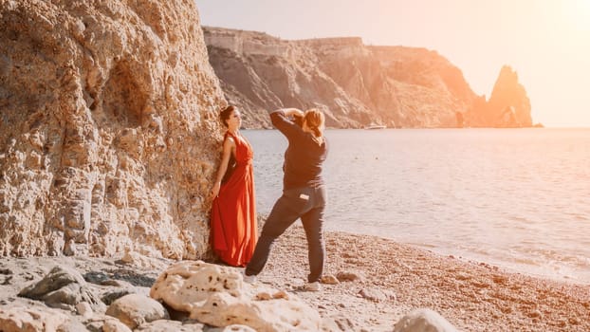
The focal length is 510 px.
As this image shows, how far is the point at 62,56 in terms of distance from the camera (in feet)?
16.3

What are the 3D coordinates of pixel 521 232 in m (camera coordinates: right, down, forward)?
(6.13, 1.81, 13.69)

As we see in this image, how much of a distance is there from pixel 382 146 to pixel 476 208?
5209 centimetres

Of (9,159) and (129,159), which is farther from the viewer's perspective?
(129,159)

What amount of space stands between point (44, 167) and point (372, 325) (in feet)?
11.4

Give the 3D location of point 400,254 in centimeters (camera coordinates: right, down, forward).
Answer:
(199, 167, 952)

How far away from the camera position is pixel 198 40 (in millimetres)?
7461

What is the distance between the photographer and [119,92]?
18.9 feet

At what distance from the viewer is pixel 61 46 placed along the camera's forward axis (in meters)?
4.96

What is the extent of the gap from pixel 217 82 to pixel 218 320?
4.36 metres

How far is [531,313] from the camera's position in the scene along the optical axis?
20.6 feet

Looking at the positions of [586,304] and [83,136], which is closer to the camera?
[83,136]

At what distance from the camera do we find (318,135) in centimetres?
536

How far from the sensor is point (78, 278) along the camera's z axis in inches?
152

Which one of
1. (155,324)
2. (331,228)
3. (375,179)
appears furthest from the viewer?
(375,179)

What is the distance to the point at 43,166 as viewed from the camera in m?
4.73

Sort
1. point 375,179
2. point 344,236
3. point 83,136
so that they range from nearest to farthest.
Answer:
point 83,136
point 344,236
point 375,179

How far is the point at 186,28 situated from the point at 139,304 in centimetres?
450

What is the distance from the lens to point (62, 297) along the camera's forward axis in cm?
358

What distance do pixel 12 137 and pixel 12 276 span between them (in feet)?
4.21

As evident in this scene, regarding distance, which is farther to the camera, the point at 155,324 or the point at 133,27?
the point at 133,27

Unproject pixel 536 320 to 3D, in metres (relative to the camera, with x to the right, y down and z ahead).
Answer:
(2.91, 1.86, 6.08)

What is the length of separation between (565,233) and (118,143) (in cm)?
1235
